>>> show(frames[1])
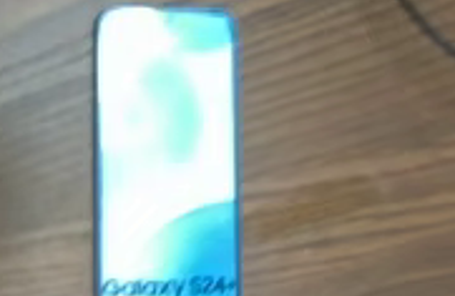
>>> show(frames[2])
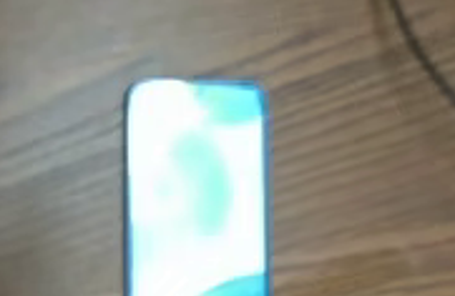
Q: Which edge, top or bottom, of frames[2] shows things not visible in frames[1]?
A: top
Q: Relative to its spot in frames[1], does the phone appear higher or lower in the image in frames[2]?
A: lower
